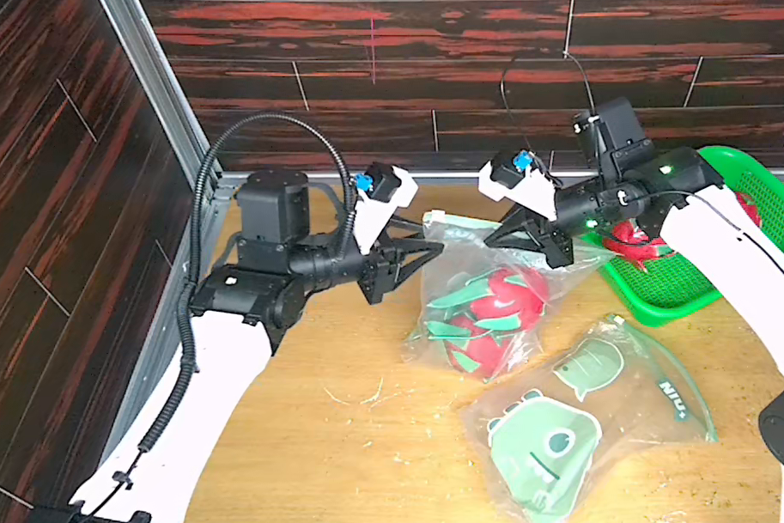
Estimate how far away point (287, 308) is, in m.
0.575
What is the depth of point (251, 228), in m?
0.587
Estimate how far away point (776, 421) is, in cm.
53.7
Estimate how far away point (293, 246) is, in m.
0.636
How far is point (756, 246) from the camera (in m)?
0.549
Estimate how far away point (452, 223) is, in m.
0.735
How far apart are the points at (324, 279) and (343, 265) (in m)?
0.024
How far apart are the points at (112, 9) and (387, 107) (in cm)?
44.2
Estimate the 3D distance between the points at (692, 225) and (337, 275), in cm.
35.3
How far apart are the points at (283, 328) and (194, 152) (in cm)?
74.6
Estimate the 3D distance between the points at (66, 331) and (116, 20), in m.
0.474
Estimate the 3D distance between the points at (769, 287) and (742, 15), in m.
0.622
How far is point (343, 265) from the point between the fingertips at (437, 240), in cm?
12.6
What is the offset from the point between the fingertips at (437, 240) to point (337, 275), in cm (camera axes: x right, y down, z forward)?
-9.8, 3.7, -8.3
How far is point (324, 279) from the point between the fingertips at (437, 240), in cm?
14.8
